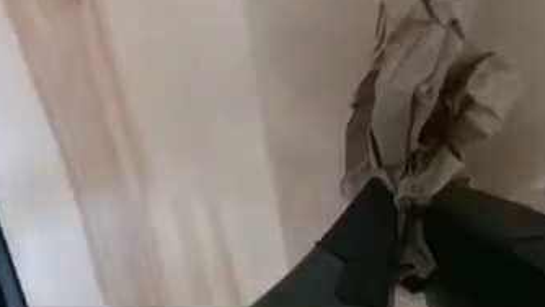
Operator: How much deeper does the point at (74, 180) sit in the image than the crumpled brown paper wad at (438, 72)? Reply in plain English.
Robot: The point at (74, 180) is 5.8 centimeters farther back.
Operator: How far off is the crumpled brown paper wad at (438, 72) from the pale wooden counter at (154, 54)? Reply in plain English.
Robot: It's about 6.7 centimeters.
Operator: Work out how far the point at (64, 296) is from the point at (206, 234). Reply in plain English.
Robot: 5.9 centimeters or so.
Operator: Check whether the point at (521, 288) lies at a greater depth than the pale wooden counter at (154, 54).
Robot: No
